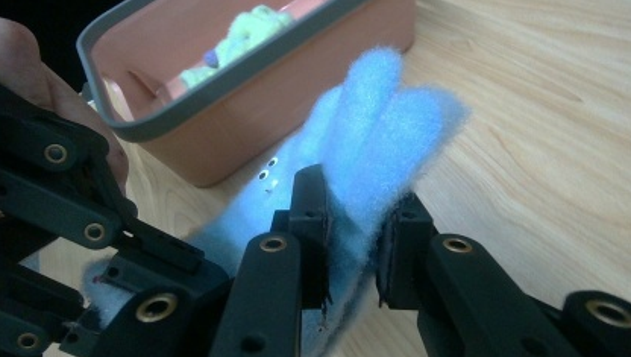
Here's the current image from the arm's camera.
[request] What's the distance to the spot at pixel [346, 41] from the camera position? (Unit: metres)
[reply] 0.250 m from the camera.
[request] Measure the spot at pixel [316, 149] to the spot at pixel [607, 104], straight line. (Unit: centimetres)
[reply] Best guess: 23.5 cm.
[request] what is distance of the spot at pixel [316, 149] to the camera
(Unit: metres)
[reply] Maybe 0.102 m.
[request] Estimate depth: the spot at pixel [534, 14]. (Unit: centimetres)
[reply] 28.6 cm or so.
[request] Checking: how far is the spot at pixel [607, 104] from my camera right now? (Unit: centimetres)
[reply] Roughly 22.2 cm.
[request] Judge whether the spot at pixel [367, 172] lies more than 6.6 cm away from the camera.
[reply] Yes.
